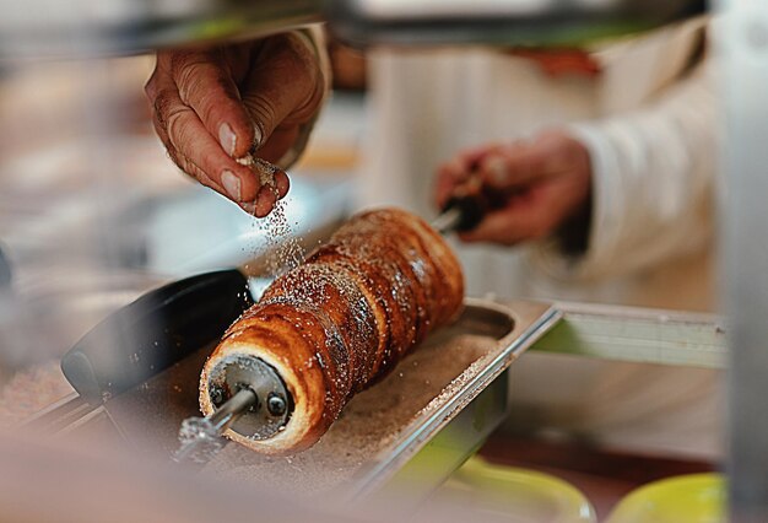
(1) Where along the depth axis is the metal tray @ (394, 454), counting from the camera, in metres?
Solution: 1.094 m
